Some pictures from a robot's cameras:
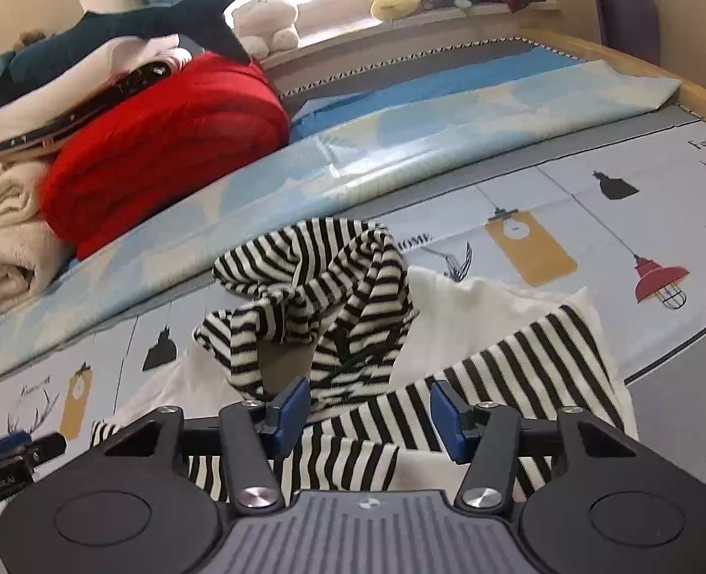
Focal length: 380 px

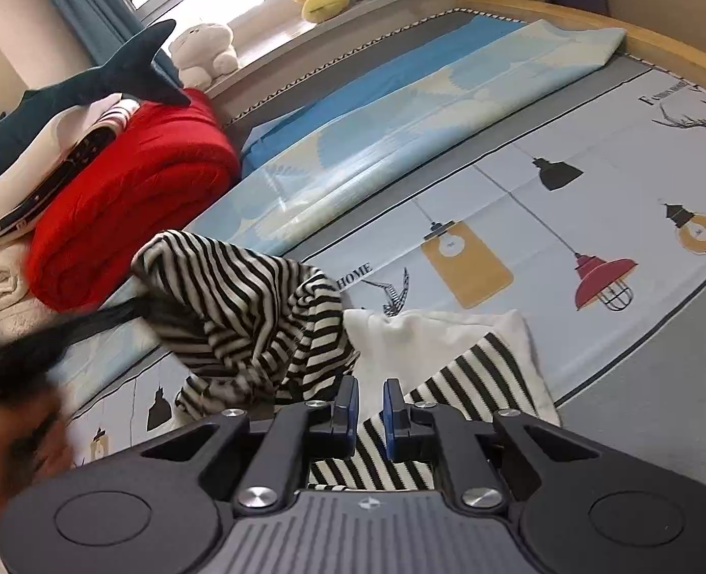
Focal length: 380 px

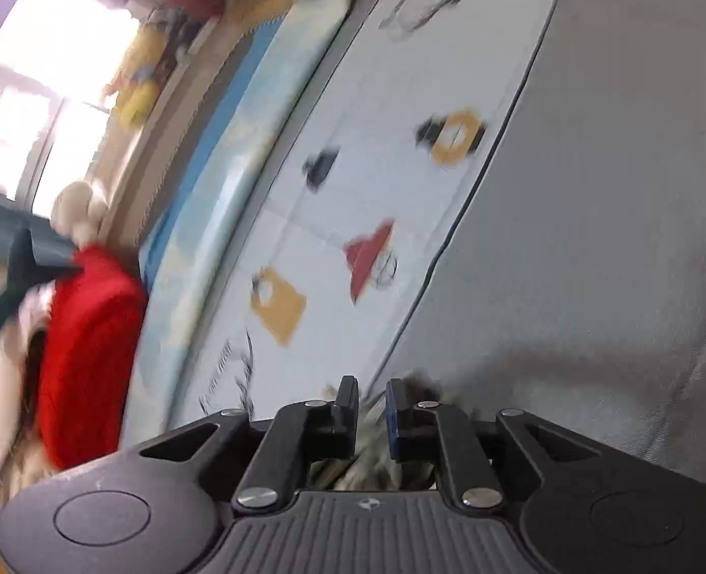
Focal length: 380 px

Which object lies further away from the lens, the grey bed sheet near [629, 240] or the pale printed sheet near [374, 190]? the pale printed sheet
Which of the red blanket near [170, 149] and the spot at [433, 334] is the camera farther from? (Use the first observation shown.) My answer is the red blanket near [170, 149].
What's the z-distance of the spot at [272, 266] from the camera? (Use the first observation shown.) Roughly 39.2 centimeters.
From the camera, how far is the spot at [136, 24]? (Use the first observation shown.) Roughly 61.0 centimeters.
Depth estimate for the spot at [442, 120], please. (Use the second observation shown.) 54.8 centimeters or so.
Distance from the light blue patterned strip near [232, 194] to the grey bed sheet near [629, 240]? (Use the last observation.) About 55.4 centimeters.
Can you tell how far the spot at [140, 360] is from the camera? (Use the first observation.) Its depth is about 42.9 centimeters.
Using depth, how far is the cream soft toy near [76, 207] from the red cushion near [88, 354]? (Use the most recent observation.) That's roughly 63.7 centimeters.
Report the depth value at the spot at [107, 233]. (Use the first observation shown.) 70.6 centimeters.
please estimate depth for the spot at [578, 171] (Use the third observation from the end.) I'd say 42.5 centimeters.
